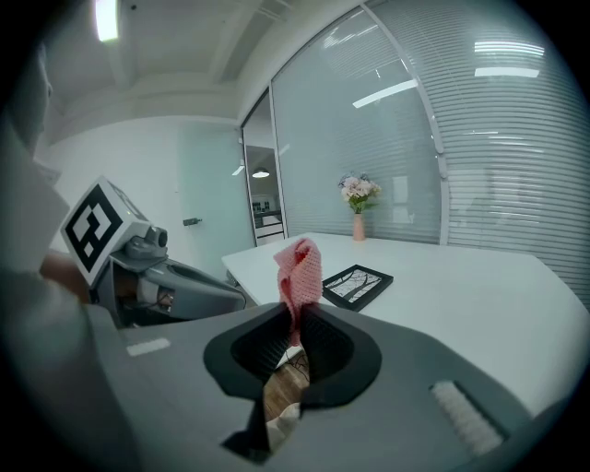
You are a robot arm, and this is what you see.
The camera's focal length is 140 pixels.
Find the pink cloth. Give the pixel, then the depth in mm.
[300, 269], 106 millimeters
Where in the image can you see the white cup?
I don't see a white cup.
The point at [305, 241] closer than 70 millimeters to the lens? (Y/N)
N
